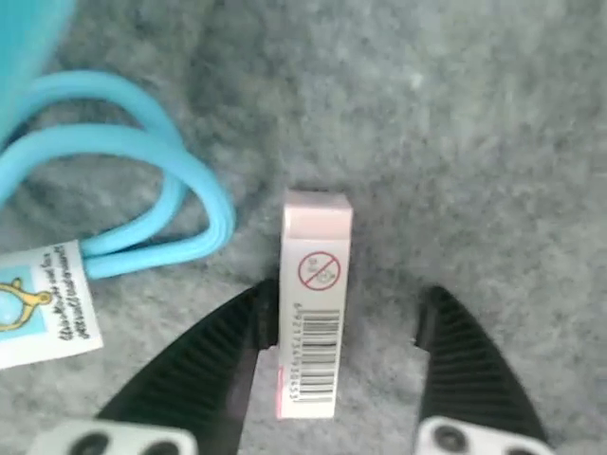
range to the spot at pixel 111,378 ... 5.1 inches
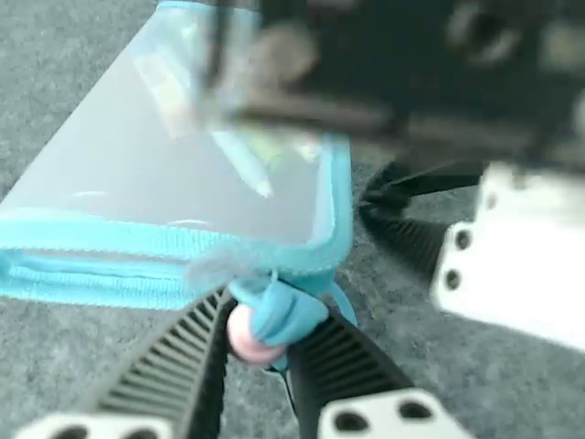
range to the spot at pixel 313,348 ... 3.7 inches
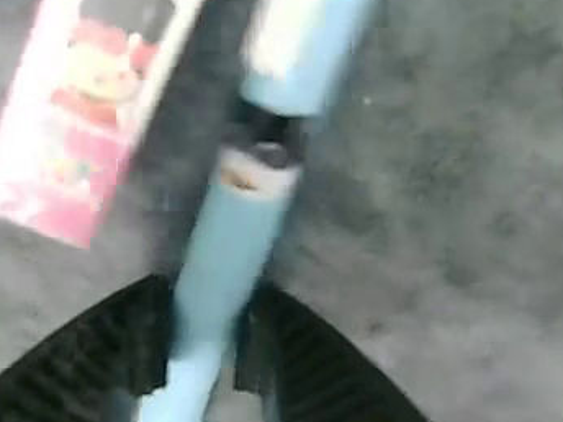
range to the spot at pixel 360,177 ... 4.3 inches
